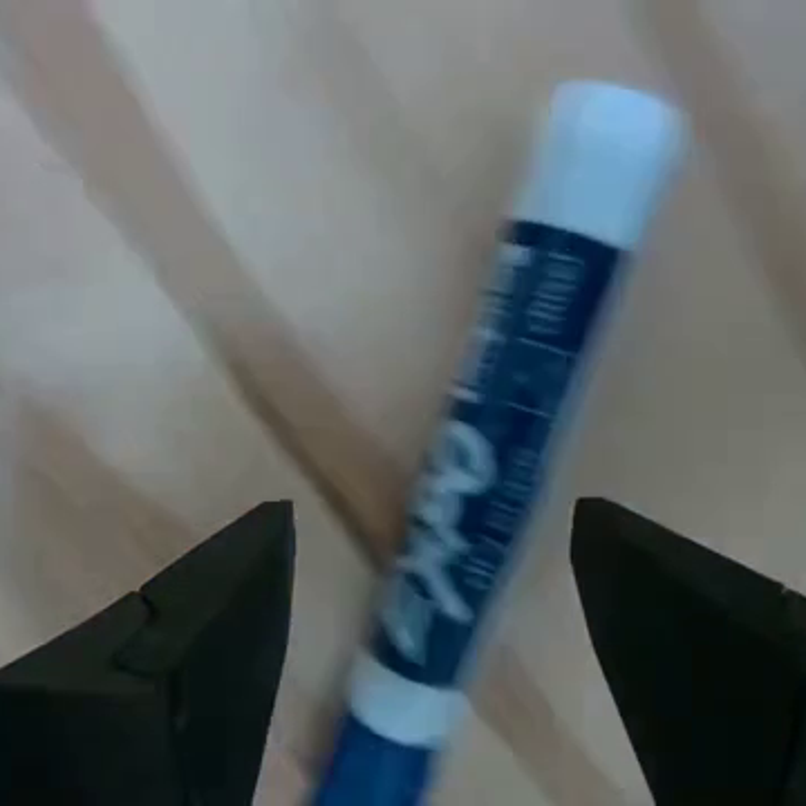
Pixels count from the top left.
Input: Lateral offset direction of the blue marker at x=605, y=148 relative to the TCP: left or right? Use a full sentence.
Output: To bring the tool in line with the blue marker at x=605, y=148, nudge it right.
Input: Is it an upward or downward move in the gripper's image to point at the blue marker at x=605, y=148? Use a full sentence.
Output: To face the blue marker at x=605, y=148 head-on, the arm should shift in its camera frame up.
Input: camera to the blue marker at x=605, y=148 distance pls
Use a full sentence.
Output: Along the camera's viewing axis, the blue marker at x=605, y=148 is 9.3 cm out.
